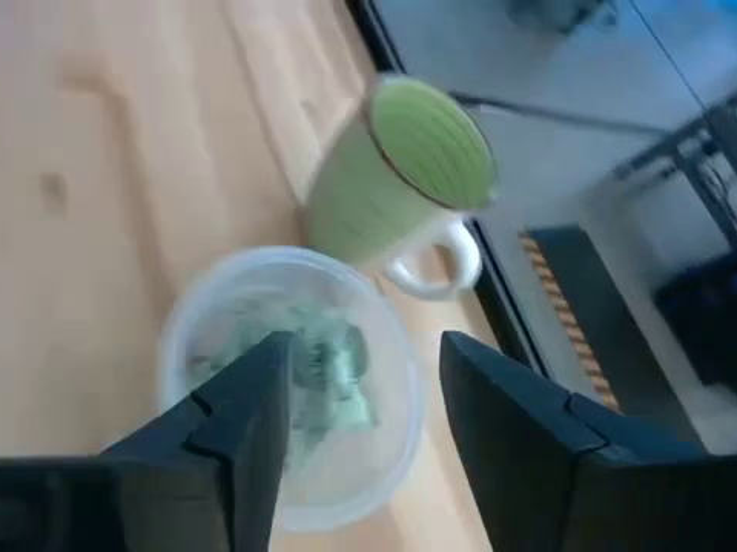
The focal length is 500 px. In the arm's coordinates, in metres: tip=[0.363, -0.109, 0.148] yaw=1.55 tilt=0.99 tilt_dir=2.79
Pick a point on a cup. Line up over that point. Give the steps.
Cup: at (375, 163)
Going straight down, the gripper lands at: (200, 474)
Error right in the picture ≈ 0.043 m
Error up in the picture ≈ 0.131 m
Picture right, in the arm's axes = (cos(yaw), sin(yaw)) = (cos(1.55), sin(1.55)) = (0.021, 1.000)
Picture up, in the arm's axes = (-sin(yaw), cos(yaw)) = (-1.000, 0.021)
Move = error right · picture right + error up · picture up = 0.043 · (0.021, 1.000) + 0.131 · (-1.000, 0.021) = (-0.130, 0.046) m
Goal = tip + move = (0.363, -0.109) + (-0.130, 0.046) = (0.233, -0.063) m
Distance to move = √((-0.130)² + 0.046²) = 0.138 m
Already lined up (within 0.02 m)? 0.138 ≥ 0.02, so no
